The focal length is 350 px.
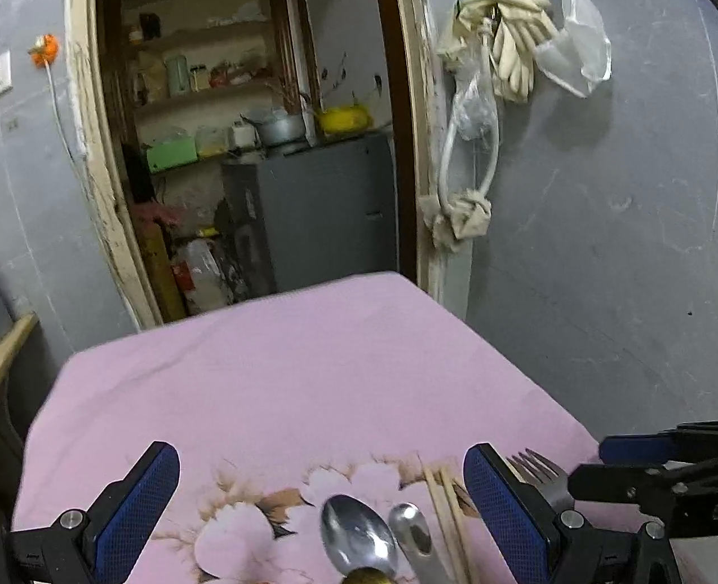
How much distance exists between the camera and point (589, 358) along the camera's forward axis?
0.63m

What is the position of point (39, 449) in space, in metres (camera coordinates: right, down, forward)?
(-0.291, 0.132, 0.189)

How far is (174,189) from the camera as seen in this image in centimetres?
165.3

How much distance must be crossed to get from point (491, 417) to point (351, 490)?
121mm

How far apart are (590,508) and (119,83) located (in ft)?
6.85

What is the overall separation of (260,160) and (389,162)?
45.3cm

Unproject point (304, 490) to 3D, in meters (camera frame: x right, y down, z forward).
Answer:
(-0.032, 0.122, 0.188)

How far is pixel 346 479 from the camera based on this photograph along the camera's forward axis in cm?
19.8

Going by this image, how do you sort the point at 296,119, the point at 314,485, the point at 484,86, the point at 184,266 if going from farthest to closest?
the point at 184,266
the point at 296,119
the point at 484,86
the point at 314,485

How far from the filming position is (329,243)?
1.15 metres

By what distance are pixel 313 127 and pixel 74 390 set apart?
1245mm

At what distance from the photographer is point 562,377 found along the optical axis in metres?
0.71

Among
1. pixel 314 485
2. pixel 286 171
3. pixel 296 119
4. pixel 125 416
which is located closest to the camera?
pixel 314 485

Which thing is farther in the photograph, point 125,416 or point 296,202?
point 296,202

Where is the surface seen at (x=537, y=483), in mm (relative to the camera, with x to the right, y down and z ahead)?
(119, 116, 178)

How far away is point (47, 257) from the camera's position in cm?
45.6

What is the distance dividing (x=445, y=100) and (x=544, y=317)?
55.4 centimetres

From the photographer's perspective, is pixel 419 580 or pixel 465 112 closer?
pixel 419 580

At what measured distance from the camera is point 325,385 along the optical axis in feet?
0.91

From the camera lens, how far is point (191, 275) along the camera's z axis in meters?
1.43

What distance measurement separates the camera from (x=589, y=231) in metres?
0.58

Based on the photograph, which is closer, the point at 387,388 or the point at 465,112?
the point at 387,388

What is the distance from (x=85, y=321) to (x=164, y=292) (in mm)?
900
